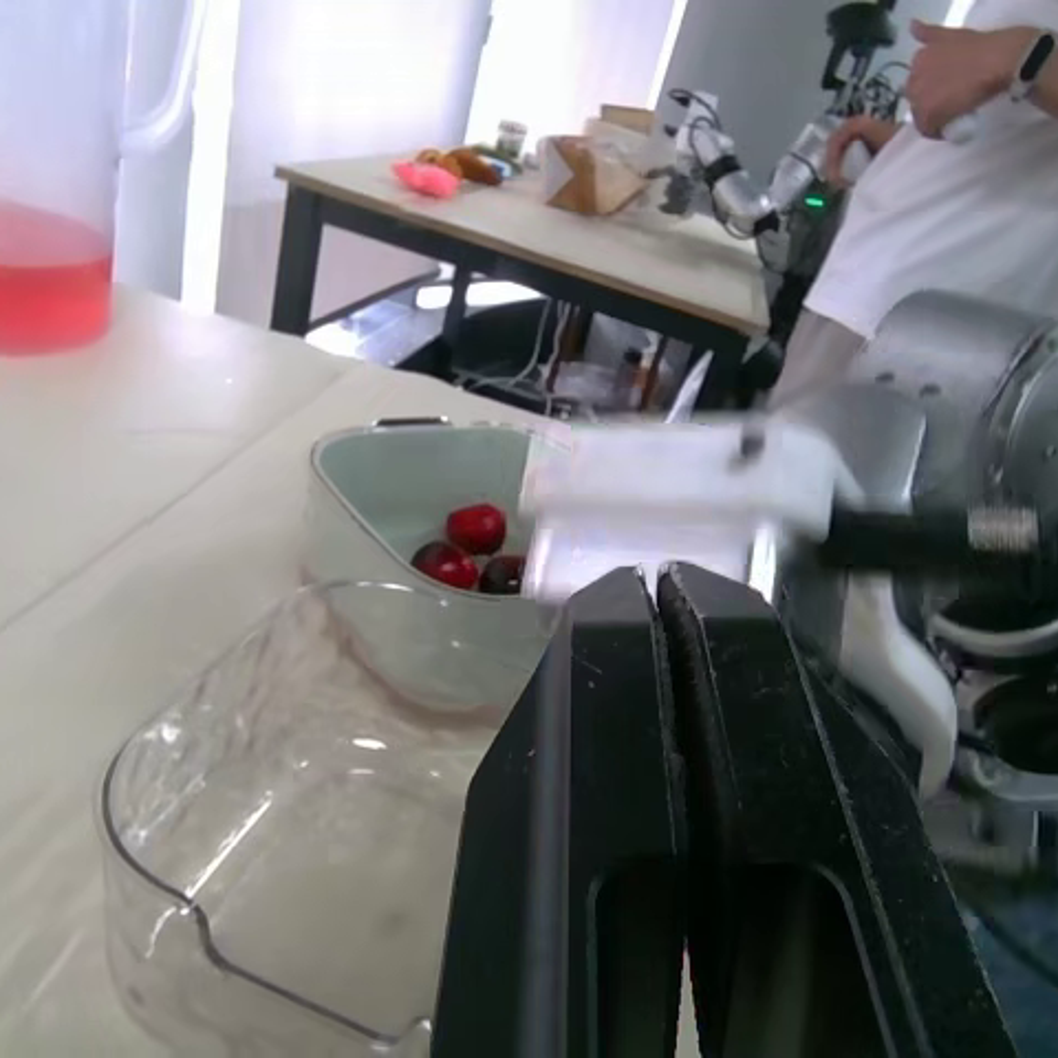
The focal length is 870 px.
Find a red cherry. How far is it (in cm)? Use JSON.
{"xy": [474, 527], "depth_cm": 44.1}
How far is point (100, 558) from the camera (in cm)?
40.9
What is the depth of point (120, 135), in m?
0.610
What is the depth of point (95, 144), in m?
0.589
